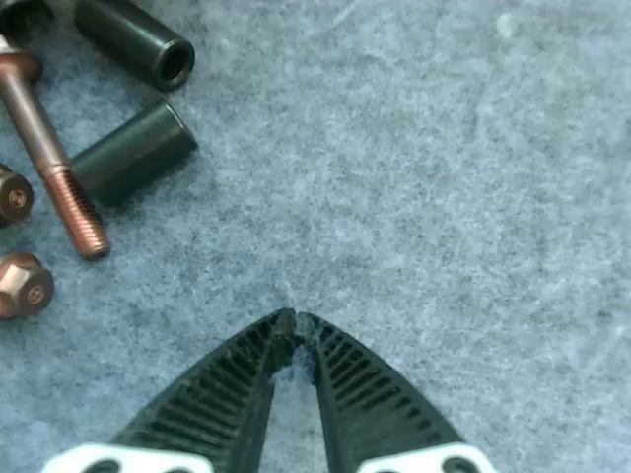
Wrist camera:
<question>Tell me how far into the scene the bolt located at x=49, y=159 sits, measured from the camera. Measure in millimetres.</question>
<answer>Along the camera's viewing axis, the bolt located at x=49, y=159 is 136 millimetres out.</answer>
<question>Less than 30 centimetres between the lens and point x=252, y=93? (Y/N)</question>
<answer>Y.</answer>
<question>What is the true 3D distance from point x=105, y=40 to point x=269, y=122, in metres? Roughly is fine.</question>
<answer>A straight line from point x=105, y=40 to point x=269, y=122 would be 0.06 metres long.</answer>
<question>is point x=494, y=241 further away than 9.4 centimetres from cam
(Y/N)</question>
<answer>Y.</answer>
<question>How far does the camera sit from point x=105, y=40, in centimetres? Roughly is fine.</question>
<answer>In this image, the depth of point x=105, y=40 is roughly 14 centimetres.</answer>
